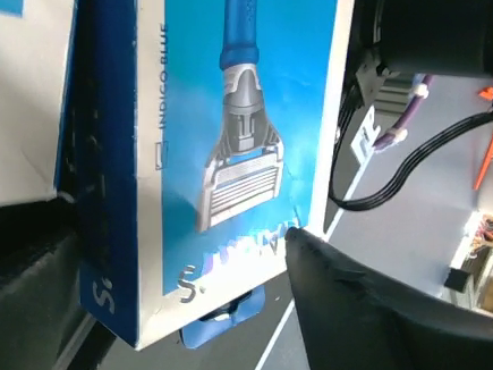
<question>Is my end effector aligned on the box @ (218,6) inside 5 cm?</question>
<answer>no</answer>
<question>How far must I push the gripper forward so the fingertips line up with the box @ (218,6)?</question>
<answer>Around 42 mm to go.</answer>
